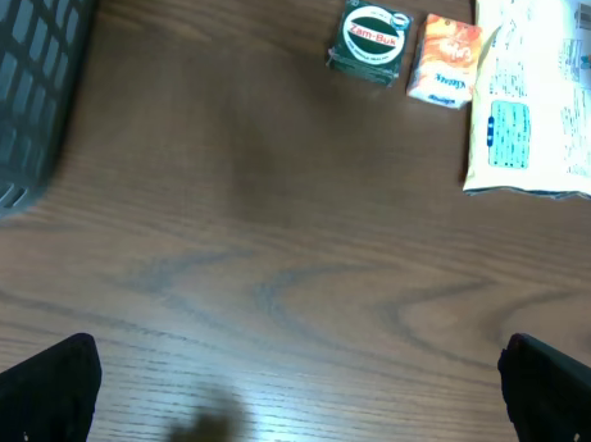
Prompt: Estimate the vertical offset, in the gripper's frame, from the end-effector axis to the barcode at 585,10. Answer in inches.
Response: Move 2.8 in up.

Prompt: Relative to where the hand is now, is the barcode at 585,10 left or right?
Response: The barcode at 585,10? right.

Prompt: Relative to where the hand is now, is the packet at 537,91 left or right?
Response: The packet at 537,91? right.

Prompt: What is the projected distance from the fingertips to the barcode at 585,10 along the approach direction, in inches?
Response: That'd be 13.8 in.

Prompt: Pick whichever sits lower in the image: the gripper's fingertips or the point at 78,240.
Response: In the image, the gripper's fingertips appear lower than the point at 78,240.

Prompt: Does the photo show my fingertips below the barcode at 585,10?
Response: Yes.

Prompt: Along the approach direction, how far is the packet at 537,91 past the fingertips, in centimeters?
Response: 30.4 cm in the pointing direction.

